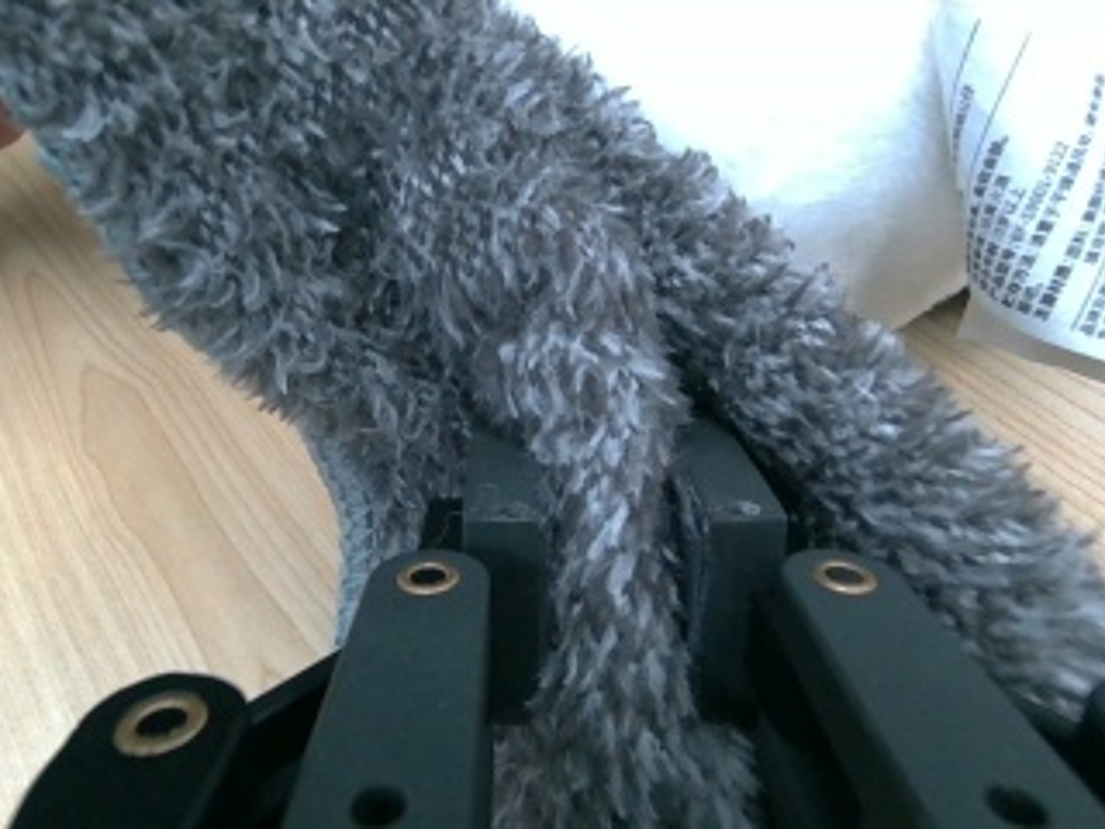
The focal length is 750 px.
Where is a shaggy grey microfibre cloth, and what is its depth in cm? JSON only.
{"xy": [402, 215], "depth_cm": 9.0}
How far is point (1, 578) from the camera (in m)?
0.21
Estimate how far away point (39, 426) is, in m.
0.24
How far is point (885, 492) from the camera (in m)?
0.08
